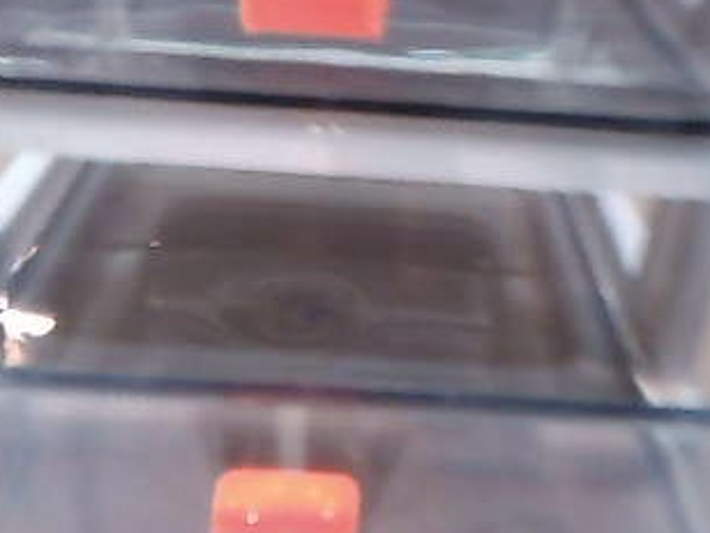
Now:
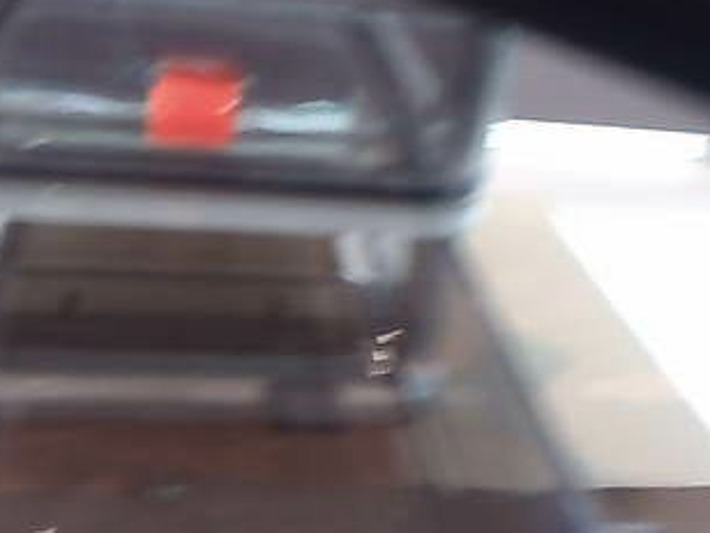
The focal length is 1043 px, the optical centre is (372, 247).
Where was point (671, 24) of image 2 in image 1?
moved
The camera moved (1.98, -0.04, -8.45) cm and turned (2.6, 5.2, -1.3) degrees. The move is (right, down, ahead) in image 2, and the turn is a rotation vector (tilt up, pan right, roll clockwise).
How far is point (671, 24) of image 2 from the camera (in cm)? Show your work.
Match in image 1: it moved, so can't triangulate
Depth ~ 16.6 cm
